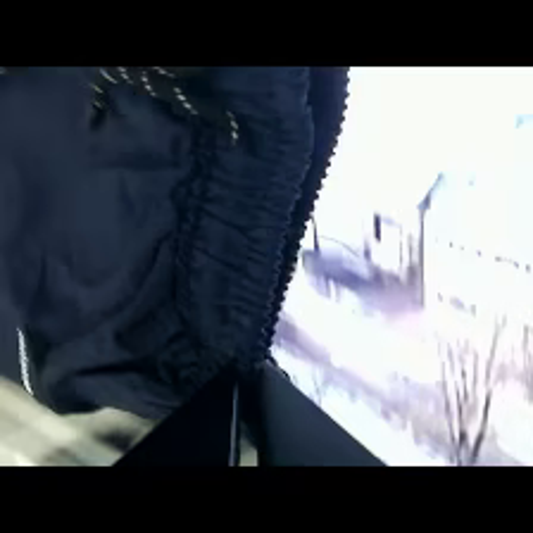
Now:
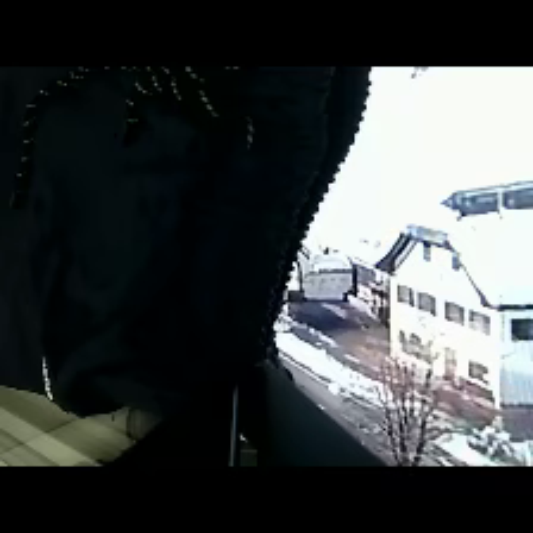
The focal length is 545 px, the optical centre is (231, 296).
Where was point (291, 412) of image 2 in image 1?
on the gripper
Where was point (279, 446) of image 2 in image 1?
on the gripper
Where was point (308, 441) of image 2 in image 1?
on the gripper
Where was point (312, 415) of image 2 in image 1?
on the gripper
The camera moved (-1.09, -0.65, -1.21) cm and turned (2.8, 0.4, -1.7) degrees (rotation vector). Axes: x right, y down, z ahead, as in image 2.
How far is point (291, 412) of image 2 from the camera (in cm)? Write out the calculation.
Same point in image 1: it moves with the camera, so can't triangulate
Estimated depth ≈ 12.5 cm
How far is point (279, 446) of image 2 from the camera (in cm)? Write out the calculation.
Same point in image 1: it moves with the camera, so can't triangulate
Estimated depth ≈ 11.7 cm
